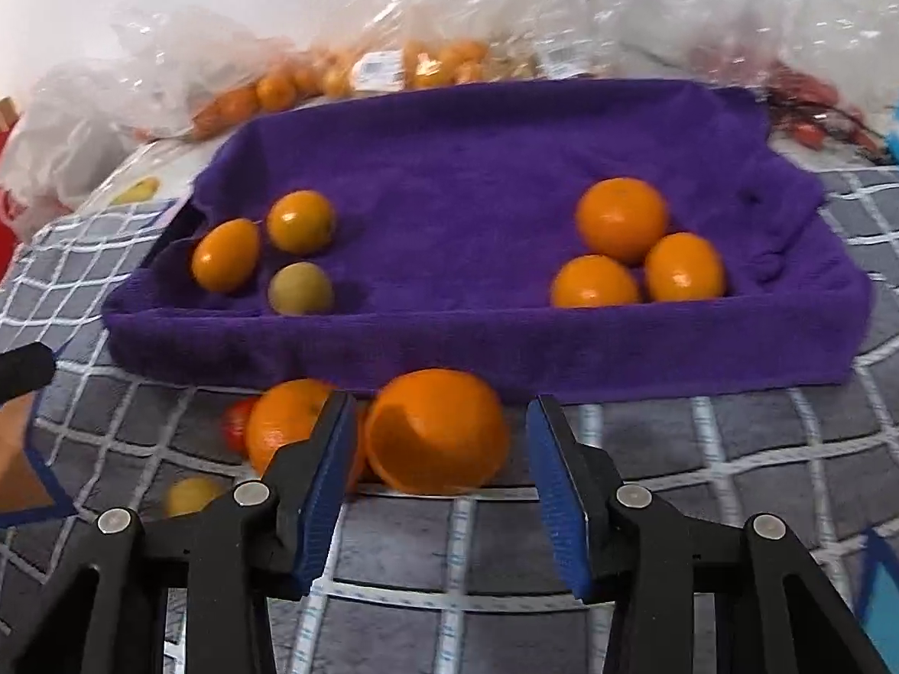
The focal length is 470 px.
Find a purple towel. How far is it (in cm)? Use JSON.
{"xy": [470, 163], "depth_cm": 28.1}
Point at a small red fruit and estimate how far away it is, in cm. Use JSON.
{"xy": [233, 423], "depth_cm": 15.6}
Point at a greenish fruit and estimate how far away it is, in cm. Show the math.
Position in the image: (300, 290)
Endpoints: (266, 294), (331, 284)
Size in the image = √((331 − 266)² + (294 − 284)²) = 66 px
True size ≈ 2.9 cm
Depth = focal length × true size / size in the image = 470 × 2.9 / 66 = 20.7 cm
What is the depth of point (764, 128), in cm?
25.9
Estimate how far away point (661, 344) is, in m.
0.143
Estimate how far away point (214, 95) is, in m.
0.379
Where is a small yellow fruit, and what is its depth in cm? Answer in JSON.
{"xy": [191, 496], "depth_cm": 13.4}
